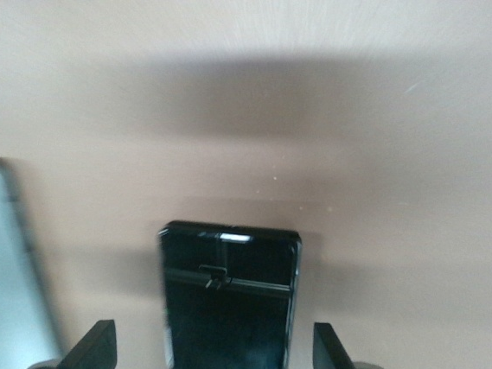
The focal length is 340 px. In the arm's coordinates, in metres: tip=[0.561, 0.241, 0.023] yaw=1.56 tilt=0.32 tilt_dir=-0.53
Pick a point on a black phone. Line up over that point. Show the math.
Black phone: pixel (229, 321)
Where the gripper would land: (223, 311)
Error right in the picture ≈ 0.003 m
Error up in the picture ≈ -0.006 m
Picture right, in the arm's axes = (cos(yaw), sin(yaw)) = (cos(1.56), sin(1.56)) = (0.011, 1.000)
Picture up, in the arm's axes = (-sin(yaw), cos(yaw)) = (-1.000, 0.011)
Move = error right × picture right + error up × picture up = 0.003 × (0.011, 1.000) + (-0.006) × (-1.000, 0.011) = (0.006, 0.003) m
New position = tip + move = (0.561, 0.241) + (0.006, 0.003) = (0.567, 0.244) m
Distance to move = √(0.006² + 0.003²) = 0.007 m
Already lined up (within 0.02 m)? 0.007 < 0.02, so yes
